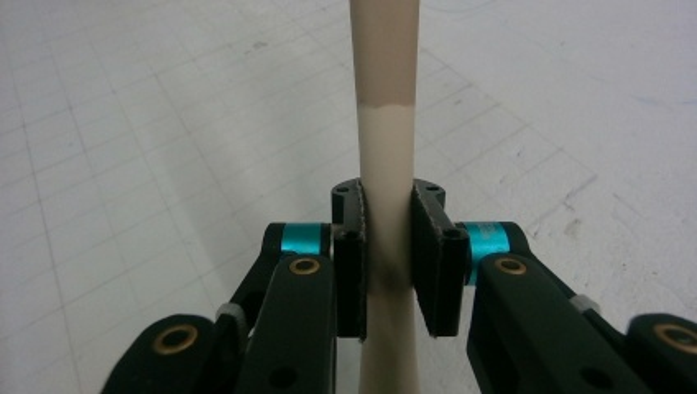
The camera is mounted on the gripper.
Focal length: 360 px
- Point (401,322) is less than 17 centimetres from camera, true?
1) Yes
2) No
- 1
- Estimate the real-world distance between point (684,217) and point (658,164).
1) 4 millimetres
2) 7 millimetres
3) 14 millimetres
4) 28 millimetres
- 4
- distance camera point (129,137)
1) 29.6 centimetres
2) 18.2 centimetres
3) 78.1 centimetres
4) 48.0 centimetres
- 2
